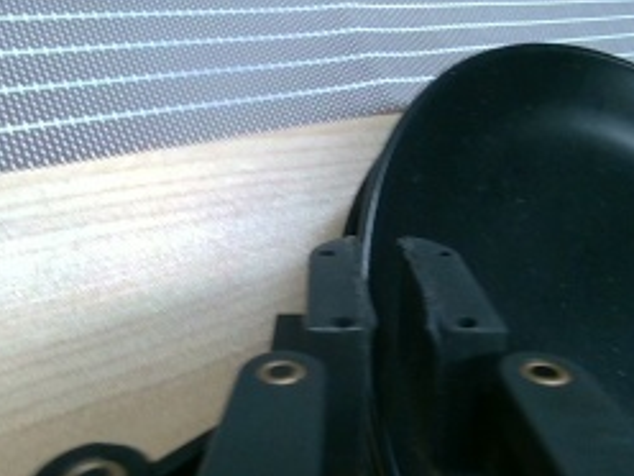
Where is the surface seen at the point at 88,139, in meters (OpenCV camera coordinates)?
(-0.063, -0.027, 0.155)

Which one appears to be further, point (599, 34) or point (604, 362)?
point (599, 34)

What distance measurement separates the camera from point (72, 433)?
0.122 m

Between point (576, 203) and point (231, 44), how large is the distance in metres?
0.137

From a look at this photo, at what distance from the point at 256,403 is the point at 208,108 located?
129 millimetres

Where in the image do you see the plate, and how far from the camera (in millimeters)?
[599,264], 196 millimeters

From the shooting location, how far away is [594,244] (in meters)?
0.199

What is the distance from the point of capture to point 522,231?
0.190 m

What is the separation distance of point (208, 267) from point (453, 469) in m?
0.092

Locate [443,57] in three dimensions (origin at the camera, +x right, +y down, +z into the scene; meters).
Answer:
(0.053, -0.076, 0.234)

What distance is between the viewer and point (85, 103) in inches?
6.29

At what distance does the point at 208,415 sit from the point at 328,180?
8.3 cm

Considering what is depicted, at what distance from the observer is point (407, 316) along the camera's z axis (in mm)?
95

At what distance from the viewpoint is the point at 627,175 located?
215 mm

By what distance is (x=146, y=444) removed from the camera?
126 millimetres

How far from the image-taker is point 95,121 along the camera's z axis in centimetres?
15.9

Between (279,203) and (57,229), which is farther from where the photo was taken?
(279,203)

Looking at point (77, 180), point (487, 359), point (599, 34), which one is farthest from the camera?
point (599, 34)
